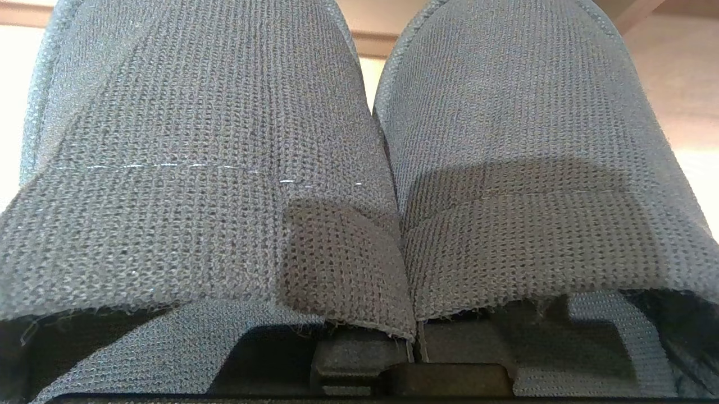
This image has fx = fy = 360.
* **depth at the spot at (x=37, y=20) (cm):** 61
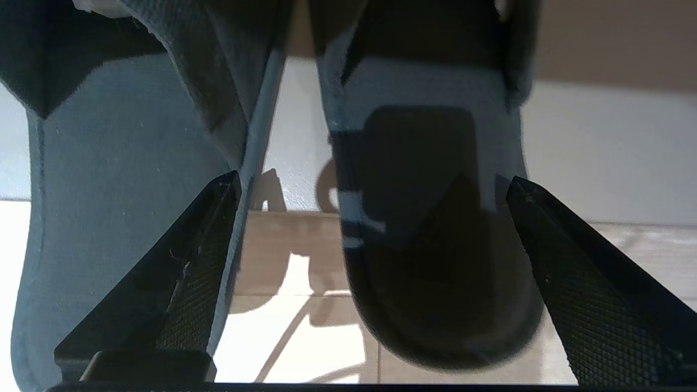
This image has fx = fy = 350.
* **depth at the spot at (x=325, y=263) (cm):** 20
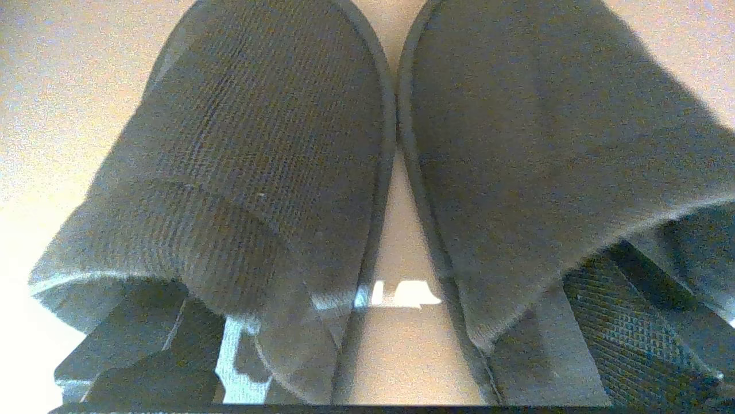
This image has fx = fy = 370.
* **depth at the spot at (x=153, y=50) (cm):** 15
